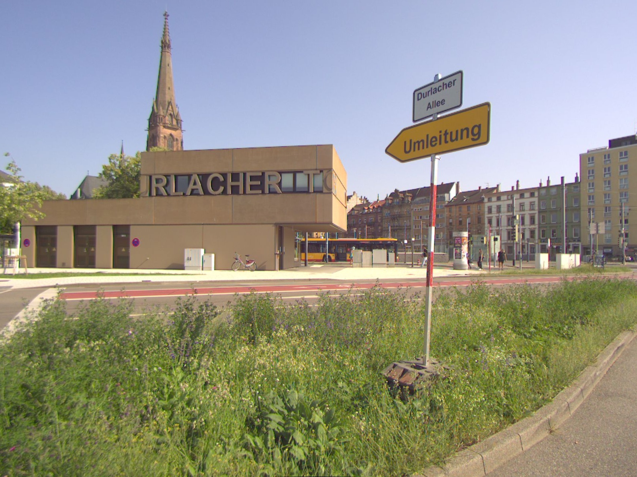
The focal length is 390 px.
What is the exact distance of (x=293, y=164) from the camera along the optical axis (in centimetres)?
2433

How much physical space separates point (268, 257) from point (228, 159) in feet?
21.6

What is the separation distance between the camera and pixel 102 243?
2639 centimetres

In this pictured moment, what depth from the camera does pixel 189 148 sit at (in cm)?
2539

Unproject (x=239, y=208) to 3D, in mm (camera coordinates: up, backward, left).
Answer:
(1814, -24806, 4987)

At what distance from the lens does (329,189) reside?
78.5 ft

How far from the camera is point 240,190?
82.0 ft

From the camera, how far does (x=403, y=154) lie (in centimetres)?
410

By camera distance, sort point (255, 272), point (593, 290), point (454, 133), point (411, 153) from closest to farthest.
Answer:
point (454, 133), point (411, 153), point (593, 290), point (255, 272)

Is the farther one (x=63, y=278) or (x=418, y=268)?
(x=418, y=268)

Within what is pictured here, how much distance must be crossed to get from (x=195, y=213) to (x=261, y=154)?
562 cm

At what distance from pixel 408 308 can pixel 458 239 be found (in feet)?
82.2

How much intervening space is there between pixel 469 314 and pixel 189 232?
2160 centimetres

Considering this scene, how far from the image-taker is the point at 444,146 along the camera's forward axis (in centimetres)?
362

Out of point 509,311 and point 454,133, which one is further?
point 509,311

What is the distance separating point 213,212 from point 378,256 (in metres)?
13.7

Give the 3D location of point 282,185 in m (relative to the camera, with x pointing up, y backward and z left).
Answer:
(3.50, -27.12, 2.48)

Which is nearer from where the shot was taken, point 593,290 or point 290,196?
point 593,290

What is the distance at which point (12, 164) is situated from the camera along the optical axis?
19.4 metres

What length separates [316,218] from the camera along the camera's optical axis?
78.7 feet

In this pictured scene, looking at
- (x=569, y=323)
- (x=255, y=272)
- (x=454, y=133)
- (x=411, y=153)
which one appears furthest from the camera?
(x=255, y=272)

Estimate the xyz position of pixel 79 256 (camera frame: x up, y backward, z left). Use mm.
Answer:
(-1197, -26892, 16403)

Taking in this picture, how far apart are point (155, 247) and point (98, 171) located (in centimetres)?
5951
